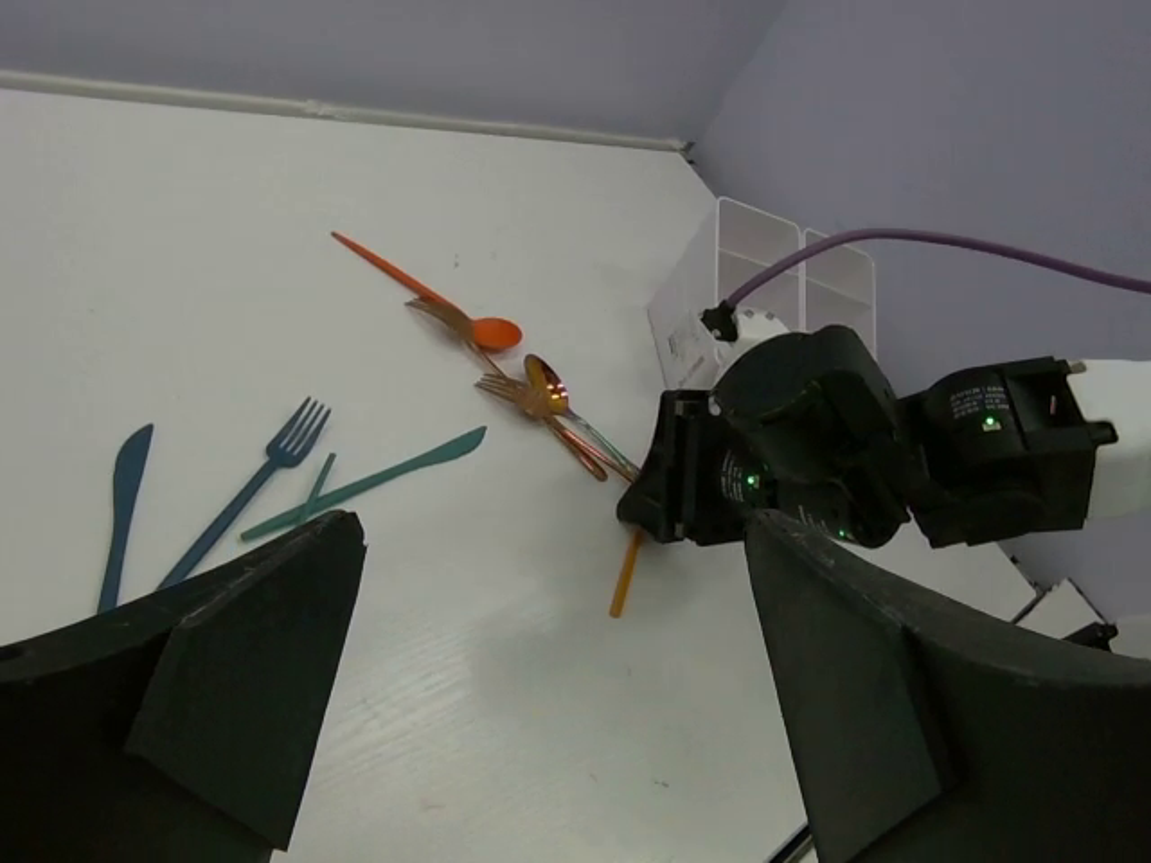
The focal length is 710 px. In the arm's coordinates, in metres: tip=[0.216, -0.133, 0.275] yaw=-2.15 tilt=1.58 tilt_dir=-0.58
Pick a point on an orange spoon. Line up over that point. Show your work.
Orange spoon: pixel (493, 333)
Spot straight below the gripper: (327, 798)
Offset right in the picture ≈ 0.053 m
Offset up in the picture ≈ 0.342 m
Picture right, in the arm's axes = (cos(yaw), sin(yaw)) = (cos(-2.15), sin(-2.15)) = (-0.547, -0.837)
Picture up, in the arm's axes = (-sin(yaw), cos(yaw)) = (0.837, -0.547)
Move = offset right × picture right + offset up × picture up = 0.053 × (-0.547, -0.837) + 0.342 × (0.837, -0.547) = (0.257, -0.231) m
New position = tip + move = (0.216, -0.133) + (0.257, -0.231) = (0.473, -0.364) m
Distance to move = √(0.257² + (-0.231)²) = 0.346 m
Lined up before moving (within 0.02 m)? 0.346 ≥ 0.02, so no
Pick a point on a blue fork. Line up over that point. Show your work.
Blue fork: pixel (294, 441)
Spot straight below the gripper: (327, 798)
Offset right in the picture ≈ -0.065 m
Offset up in the picture ≈ 0.199 m
Picture right, in the arm's axes = (cos(yaw), sin(yaw)) = (cos(-2.15), sin(-2.15)) = (-0.547, -0.837)
Picture up, in the arm's axes = (-sin(yaw), cos(yaw)) = (0.837, -0.547)
Move = offset right × picture right + offset up × picture up = -0.065 × (-0.547, -0.837) + 0.199 × (0.837, -0.547) = (0.202, -0.054) m
New position = tip + move = (0.216, -0.133) + (0.202, -0.054) = (0.418, -0.187) m
Distance to move = √(0.202² + (-0.054)²) = 0.209 m
Lined up before moving (within 0.02 m)? 0.209 ≥ 0.02, so no
